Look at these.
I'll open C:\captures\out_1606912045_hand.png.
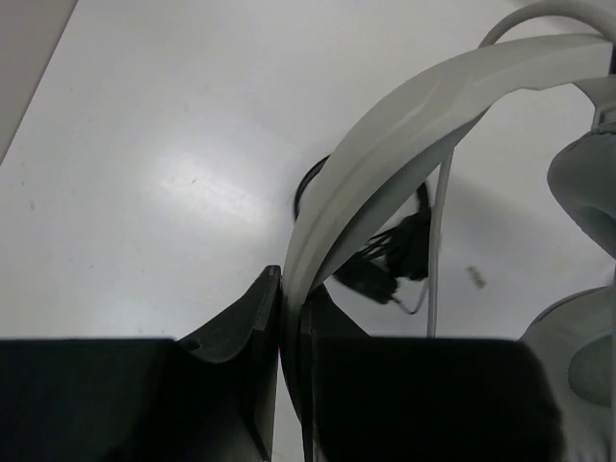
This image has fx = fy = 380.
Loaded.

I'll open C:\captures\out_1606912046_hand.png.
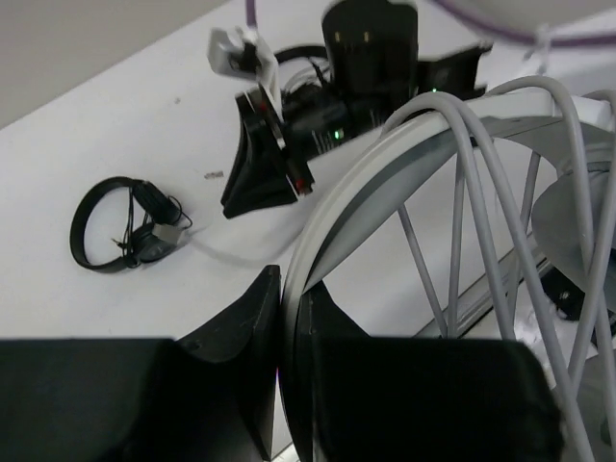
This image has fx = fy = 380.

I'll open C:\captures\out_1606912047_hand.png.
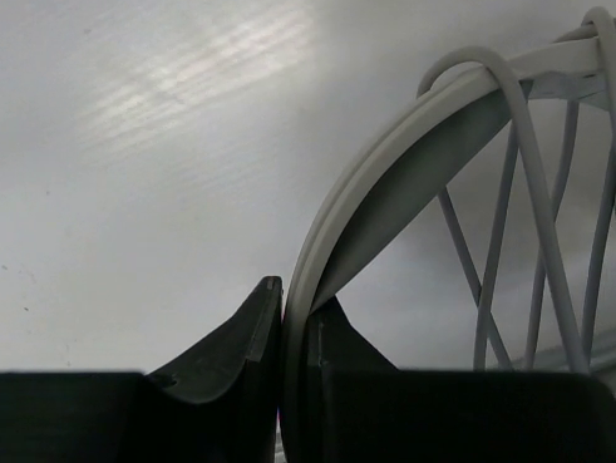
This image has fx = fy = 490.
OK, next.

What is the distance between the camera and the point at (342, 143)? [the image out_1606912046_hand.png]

Maybe 0.362 m.

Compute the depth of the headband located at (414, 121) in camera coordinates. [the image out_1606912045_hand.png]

The headband located at (414, 121) sits about 0.090 m away.

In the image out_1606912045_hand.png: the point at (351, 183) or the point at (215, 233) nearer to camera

The point at (351, 183) is closer.

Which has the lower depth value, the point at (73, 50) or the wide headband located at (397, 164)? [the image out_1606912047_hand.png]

Closer: the wide headband located at (397, 164)

